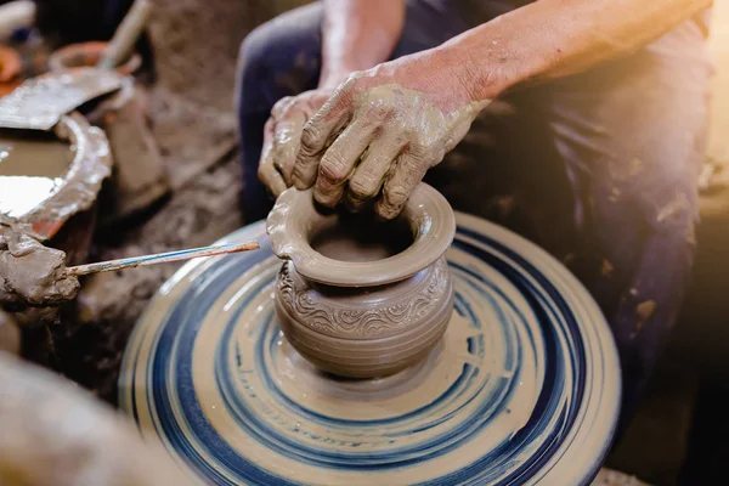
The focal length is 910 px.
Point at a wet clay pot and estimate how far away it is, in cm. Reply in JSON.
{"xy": [363, 283], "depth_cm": 60.9}
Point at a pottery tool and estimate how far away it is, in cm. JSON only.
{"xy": [163, 258], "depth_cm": 67.1}
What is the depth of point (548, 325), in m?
0.74
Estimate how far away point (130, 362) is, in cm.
71.7
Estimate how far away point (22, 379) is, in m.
0.42
